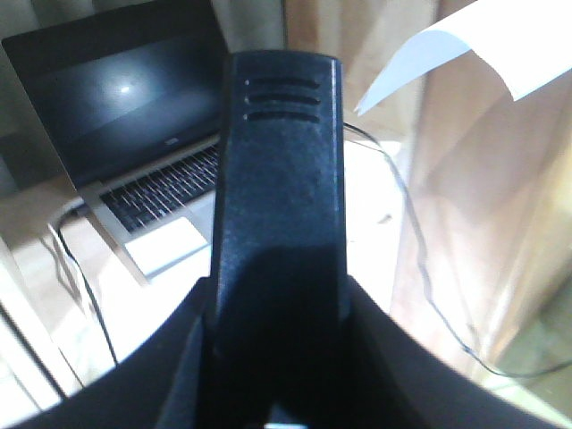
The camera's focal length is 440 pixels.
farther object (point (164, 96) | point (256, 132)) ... Point (164, 96)
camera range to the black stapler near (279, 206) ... 9.8 cm
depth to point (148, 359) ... 7.5 cm
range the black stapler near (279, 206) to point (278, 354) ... 3.2 cm
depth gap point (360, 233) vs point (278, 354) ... 68.8 cm
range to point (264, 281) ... 8.6 cm
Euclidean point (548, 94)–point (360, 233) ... 34.8 cm
